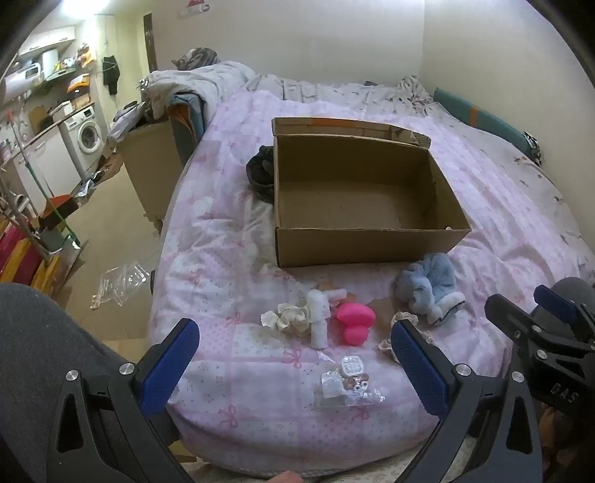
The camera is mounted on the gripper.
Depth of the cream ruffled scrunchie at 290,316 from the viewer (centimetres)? 23.3 cm
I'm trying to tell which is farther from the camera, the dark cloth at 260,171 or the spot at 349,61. the spot at 349,61
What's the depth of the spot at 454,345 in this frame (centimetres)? 22.5 cm
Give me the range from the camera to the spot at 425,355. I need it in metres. 0.072 m
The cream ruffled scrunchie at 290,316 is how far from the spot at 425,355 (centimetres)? 17.2 cm
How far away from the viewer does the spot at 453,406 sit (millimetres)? 45 mm
